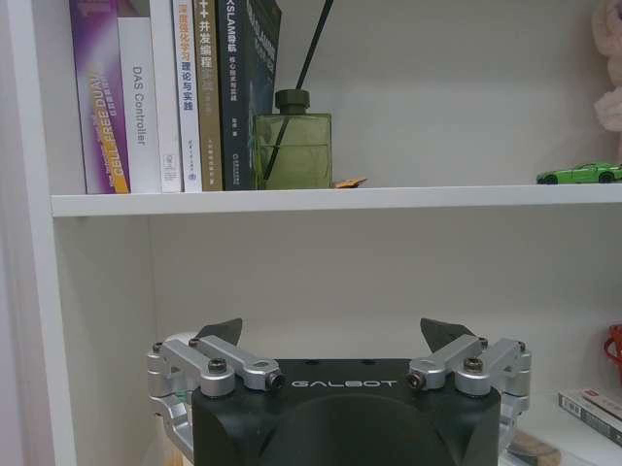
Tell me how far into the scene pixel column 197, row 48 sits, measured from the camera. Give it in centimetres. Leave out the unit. 36.7
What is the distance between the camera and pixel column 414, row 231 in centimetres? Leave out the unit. 59.8
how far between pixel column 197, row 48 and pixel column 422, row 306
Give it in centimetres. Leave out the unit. 47.6
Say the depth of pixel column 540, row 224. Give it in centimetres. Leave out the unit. 61.5
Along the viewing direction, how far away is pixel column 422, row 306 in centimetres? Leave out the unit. 61.2
